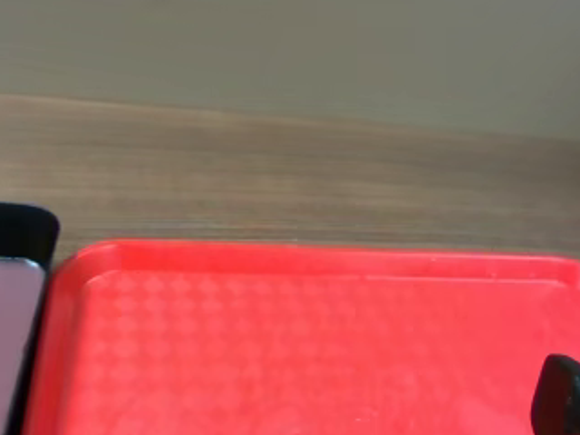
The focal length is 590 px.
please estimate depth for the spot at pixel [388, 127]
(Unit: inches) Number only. 26.0
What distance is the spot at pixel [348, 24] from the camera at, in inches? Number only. 23.5
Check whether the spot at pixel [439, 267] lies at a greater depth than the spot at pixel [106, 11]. no
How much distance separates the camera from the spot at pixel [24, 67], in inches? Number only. 21.3
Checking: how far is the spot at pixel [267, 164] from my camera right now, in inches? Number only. 21.0
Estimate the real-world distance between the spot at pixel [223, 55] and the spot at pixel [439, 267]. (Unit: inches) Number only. 12.0
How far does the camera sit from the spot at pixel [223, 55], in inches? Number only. 23.0
